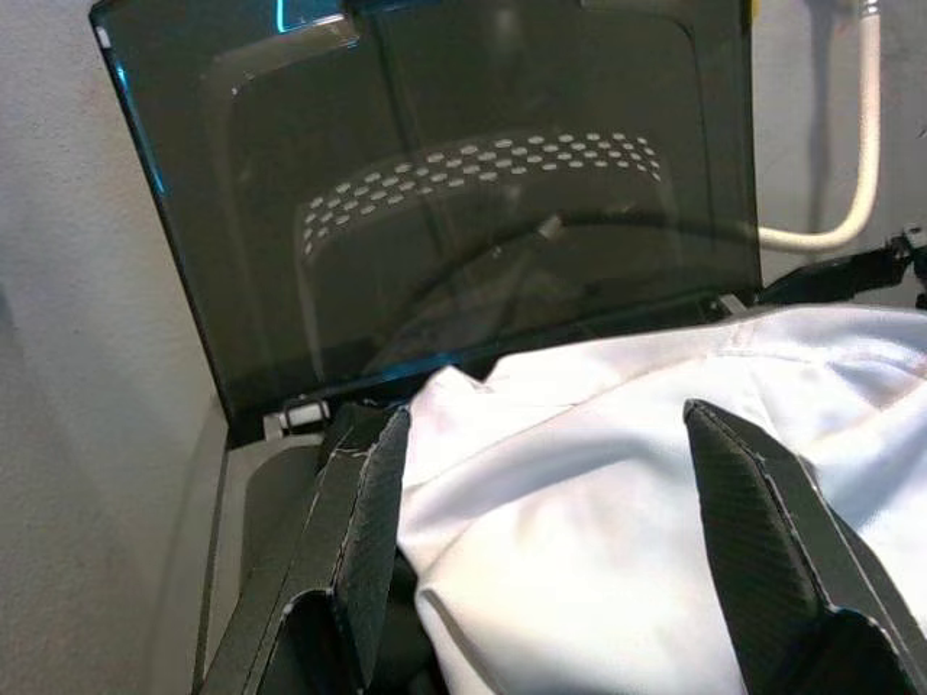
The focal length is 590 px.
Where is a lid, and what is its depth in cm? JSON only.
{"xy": [400, 187], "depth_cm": 40.3}
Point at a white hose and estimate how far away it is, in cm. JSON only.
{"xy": [871, 162], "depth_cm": 58.5}
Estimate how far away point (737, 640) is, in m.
0.087
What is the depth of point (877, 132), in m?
0.591
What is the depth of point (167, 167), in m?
0.356
